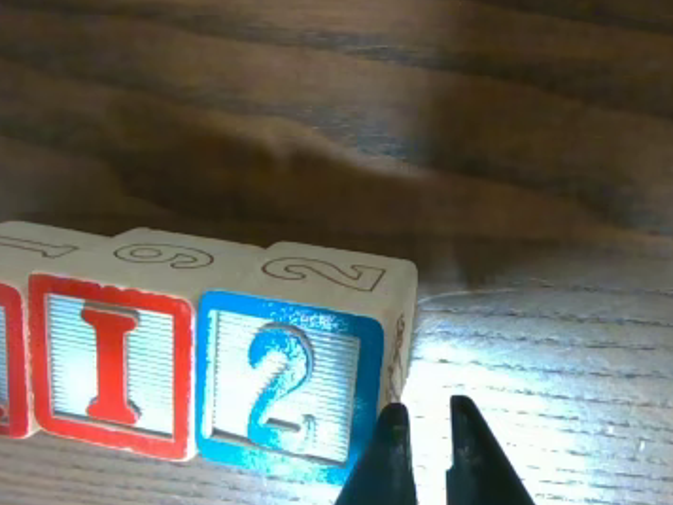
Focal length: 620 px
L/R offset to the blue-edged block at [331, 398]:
Left by 0.012 metres.
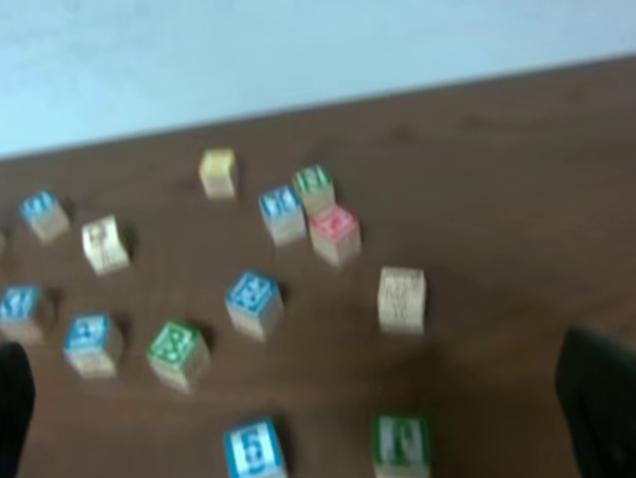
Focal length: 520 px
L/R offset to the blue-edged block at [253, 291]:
Left by 0.023 metres.
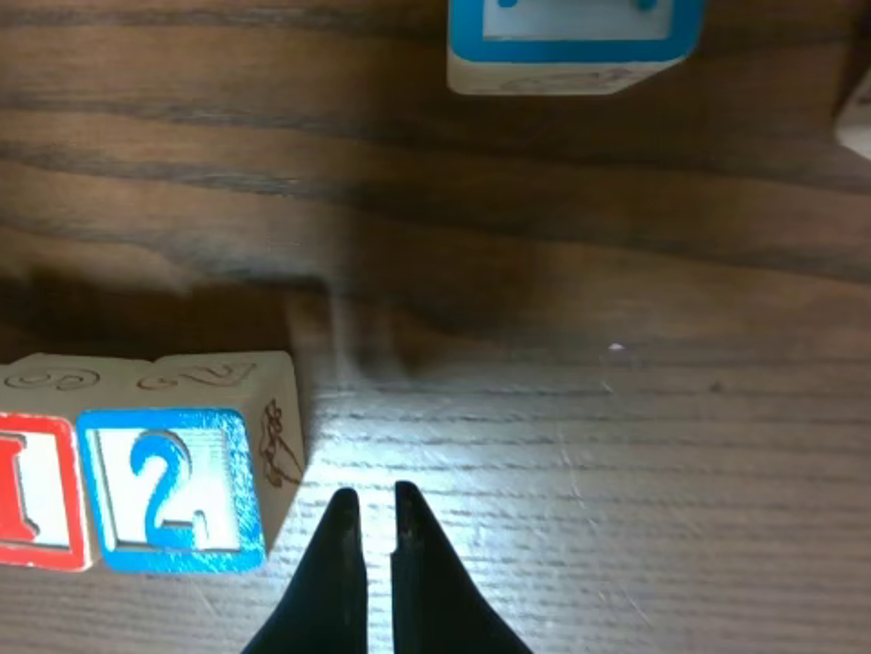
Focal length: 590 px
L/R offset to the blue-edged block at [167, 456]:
Left by 0.031 metres.
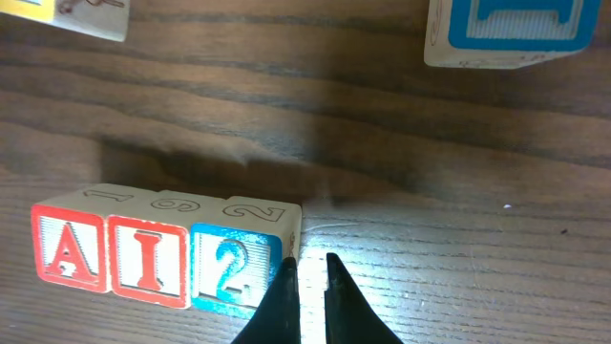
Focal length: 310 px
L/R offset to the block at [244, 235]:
Left by 0.017 metres.
